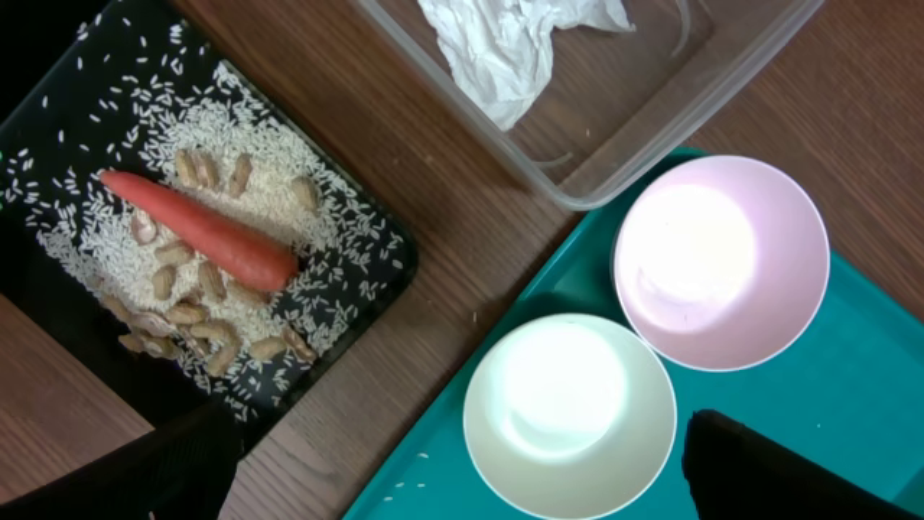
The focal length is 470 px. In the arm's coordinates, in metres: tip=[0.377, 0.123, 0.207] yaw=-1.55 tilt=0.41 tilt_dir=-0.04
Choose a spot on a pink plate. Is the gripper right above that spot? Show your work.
Pink plate: at (724, 254)
Where the gripper would land: (453, 297)
Gap right in the image ~ 0.170 m
Gap up in the image ~ 0.029 m
Image right, in the arm's axes = (cos(yaw), sin(yaw)) = (cos(-1.55), sin(-1.55)) = (0.021, -1.000)
Image up, in the arm's axes = (-sin(yaw), cos(yaw)) = (1.000, 0.021)
Move = gap right * image right + gap up * image up = 0.170 * (0.021, -1.000) + 0.029 * (1.000, 0.021) = (0.033, -0.169) m
Target = tip + move = (0.377, 0.123) + (0.033, -0.169) = (0.410, -0.046) m
Length of the move = sqrt(0.033**2 + (-0.169)**2) = 0.172 m
Lined up (within 0.02 m)? 0.172 >= 0.02, so no
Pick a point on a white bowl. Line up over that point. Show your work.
White bowl: at (569, 418)
Where the gripper would land: (453, 297)
Gap right in the image ~ 0.074 m
Gap up in the image ~ -0.076 m
Image right, in the arm's axes = (cos(yaw), sin(yaw)) = (cos(-1.55), sin(-1.55)) = (0.021, -1.000)
Image up, in the arm's axes = (-sin(yaw), cos(yaw)) = (1.000, 0.021)
Move = gap right * image right + gap up * image up = 0.074 * (0.021, -1.000) + (-0.076) * (1.000, 0.021) = (-0.074, -0.076) m
Target = tip + move = (0.377, 0.123) + (-0.074, -0.076) = (0.303, 0.047) m
Length of the move = sqrt((-0.074)**2 + (-0.076)**2) = 0.106 m
Lined up before the move (within 0.02 m)? 0.106 >= 0.02, so no
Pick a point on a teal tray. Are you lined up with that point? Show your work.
Teal tray: at (832, 397)
Where the gripper would land: (453, 297)
Gap right in the image ~ 0.252 m
Gap up in the image ~ -0.065 m
Image right, in the arm's axes = (cos(yaw), sin(yaw)) = (cos(-1.55), sin(-1.55)) = (0.021, -1.000)
Image up, in the arm's axes = (-sin(yaw), cos(yaw)) = (1.000, 0.021)
Move = gap right * image right + gap up * image up = 0.252 * (0.021, -1.000) + (-0.065) * (1.000, 0.021) = (-0.060, -0.253) m
Target = tip + move = (0.377, 0.123) + (-0.060, -0.253) = (0.317, -0.130) m
Length of the move = sqrt((-0.060)**2 + (-0.253)**2) = 0.260 m
Lined up (within 0.02 m)? 0.260 >= 0.02, so no
